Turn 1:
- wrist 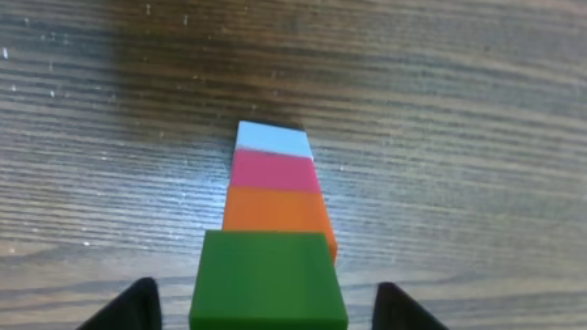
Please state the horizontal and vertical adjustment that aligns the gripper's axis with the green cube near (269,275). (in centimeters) The offset is 0.1cm to the right and 2.1cm up.
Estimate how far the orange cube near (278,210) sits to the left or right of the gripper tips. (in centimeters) Estimate: 0.3cm to the right.
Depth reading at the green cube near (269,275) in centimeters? The camera is 7.7cm from the green cube near (269,275).
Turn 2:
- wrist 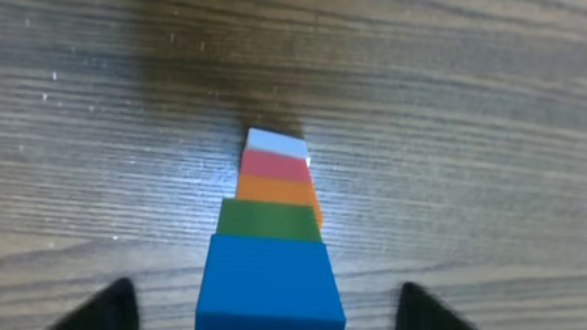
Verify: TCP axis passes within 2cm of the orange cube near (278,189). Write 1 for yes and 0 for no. 1
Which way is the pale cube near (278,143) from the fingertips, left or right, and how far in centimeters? Should be 0.4cm to the right.
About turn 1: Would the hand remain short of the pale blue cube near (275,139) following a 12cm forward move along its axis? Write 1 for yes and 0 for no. 0
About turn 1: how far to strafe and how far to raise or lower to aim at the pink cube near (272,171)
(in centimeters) That's 0.2cm to the right and 1.4cm up.
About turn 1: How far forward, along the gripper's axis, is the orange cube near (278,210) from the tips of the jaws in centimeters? The orange cube near (278,210): 1.6cm.
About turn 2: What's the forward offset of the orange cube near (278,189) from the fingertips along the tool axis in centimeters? 4.1cm.
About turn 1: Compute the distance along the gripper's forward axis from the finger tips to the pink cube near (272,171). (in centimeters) It's 3.8cm.
